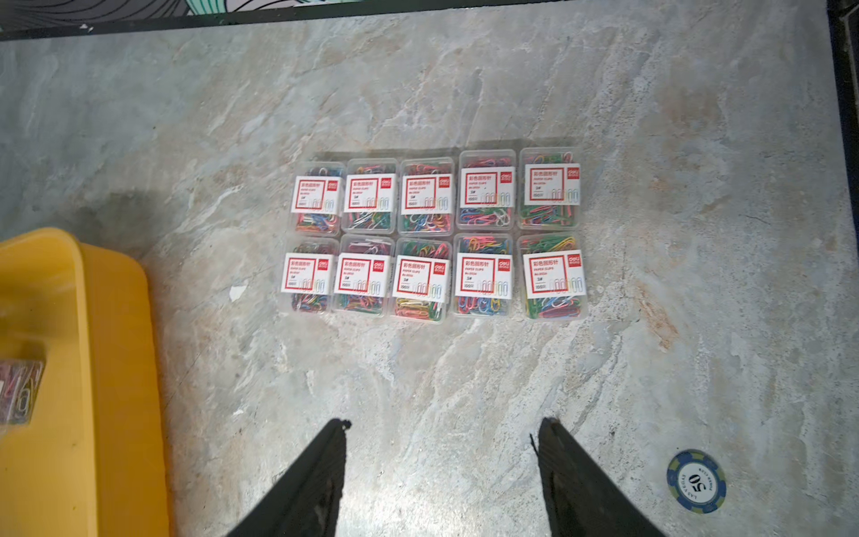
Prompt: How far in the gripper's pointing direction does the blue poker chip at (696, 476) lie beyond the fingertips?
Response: 82 mm in the pointing direction.

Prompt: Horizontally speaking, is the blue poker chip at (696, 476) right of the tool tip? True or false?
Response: true

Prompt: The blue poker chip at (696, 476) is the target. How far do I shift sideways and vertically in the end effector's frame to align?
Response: You'd move 202 mm right and 156 mm down.

